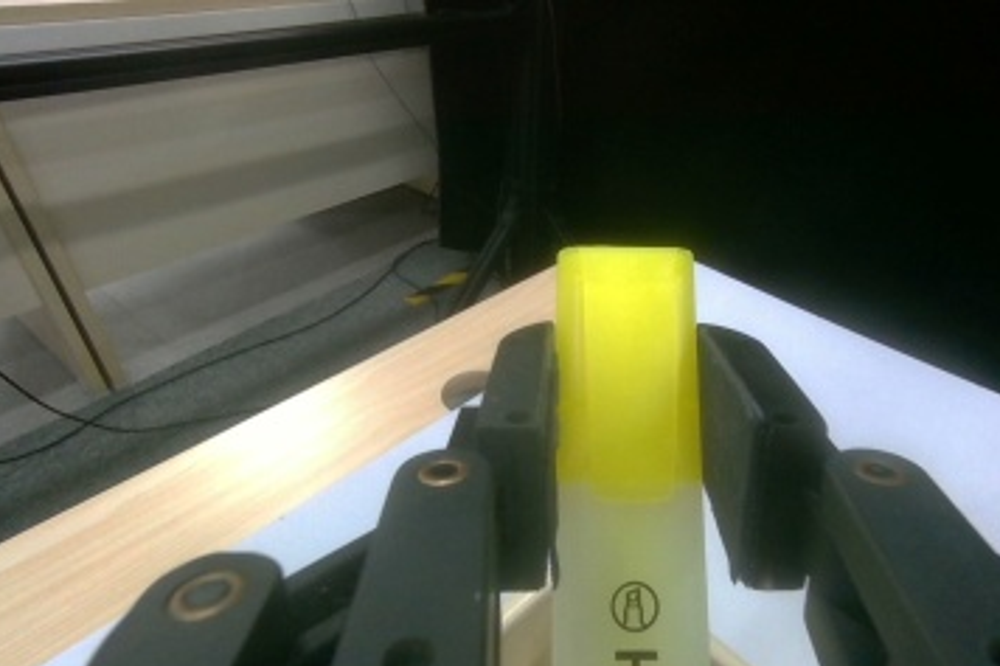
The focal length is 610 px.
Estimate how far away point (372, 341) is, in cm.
155.8
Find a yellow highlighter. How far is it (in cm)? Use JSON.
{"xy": [630, 597], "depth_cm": 8.2}
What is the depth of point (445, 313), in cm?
165.7
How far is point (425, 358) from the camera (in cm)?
46.5
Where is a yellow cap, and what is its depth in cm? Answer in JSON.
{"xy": [627, 288], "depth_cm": 8.9}
